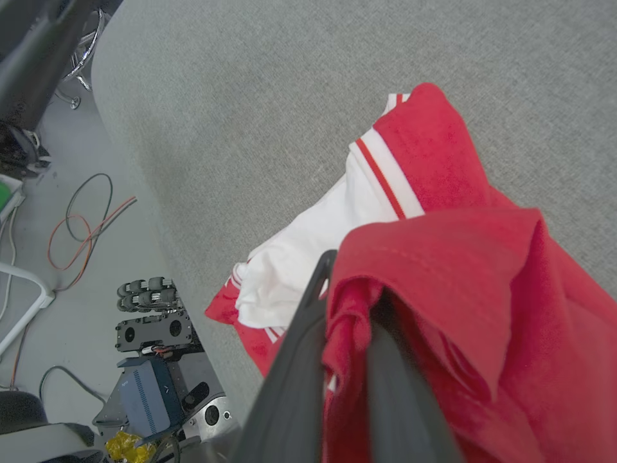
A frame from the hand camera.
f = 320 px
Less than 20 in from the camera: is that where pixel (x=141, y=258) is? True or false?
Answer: false
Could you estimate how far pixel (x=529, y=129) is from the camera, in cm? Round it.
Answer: 15
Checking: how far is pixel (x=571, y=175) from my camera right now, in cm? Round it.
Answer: 13
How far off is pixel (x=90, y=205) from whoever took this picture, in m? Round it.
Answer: 1.09
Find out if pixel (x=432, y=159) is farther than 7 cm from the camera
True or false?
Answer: true
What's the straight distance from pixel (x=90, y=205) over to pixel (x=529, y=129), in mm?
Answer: 1260
